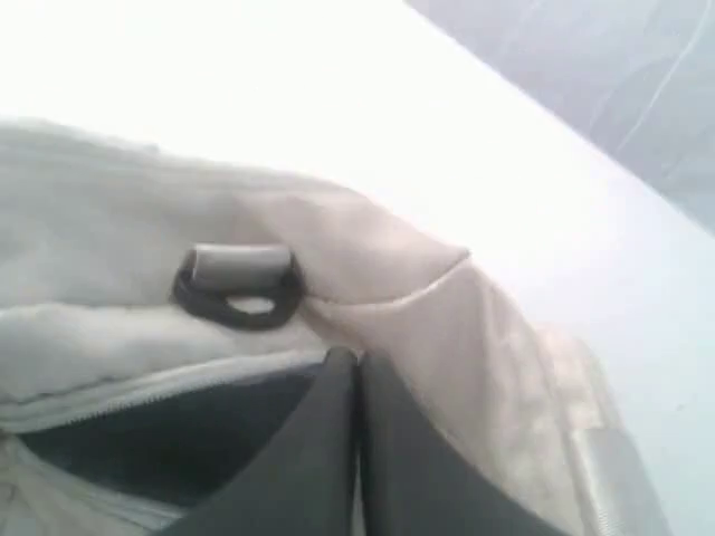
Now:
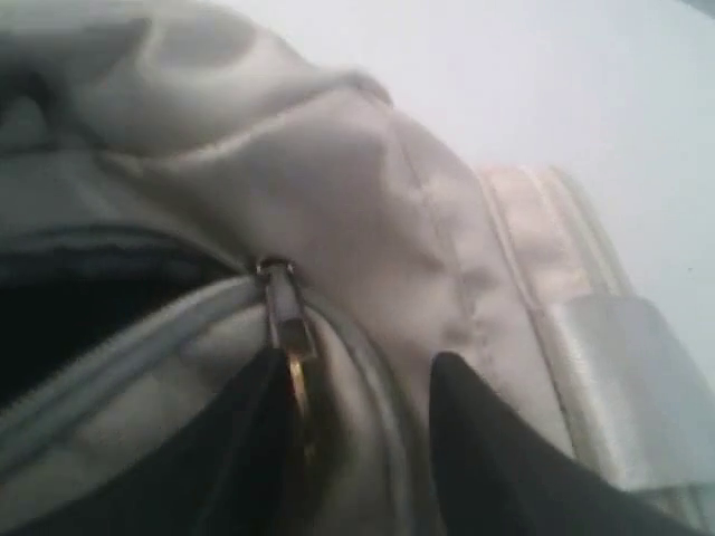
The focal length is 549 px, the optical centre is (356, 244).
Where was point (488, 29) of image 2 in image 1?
[467, 182]
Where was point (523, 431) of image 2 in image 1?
on the gripper
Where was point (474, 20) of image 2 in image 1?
[456, 174]
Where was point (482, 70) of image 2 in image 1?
[461, 215]
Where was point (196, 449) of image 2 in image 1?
on the gripper
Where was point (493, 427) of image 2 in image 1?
on the gripper
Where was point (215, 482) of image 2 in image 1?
on the gripper
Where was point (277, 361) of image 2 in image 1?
on the gripper
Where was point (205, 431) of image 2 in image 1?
on the gripper
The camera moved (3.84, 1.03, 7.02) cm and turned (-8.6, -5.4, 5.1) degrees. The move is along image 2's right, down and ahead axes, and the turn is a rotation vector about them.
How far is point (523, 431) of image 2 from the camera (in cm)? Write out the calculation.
Same point in image 1: it moves with the camera, so can't triangulate
Depth by eye ≈ 8.6 cm
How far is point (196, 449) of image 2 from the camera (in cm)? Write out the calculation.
Same point in image 1: it moves with the camera, so can't triangulate
Depth by eye ≈ 7.8 cm
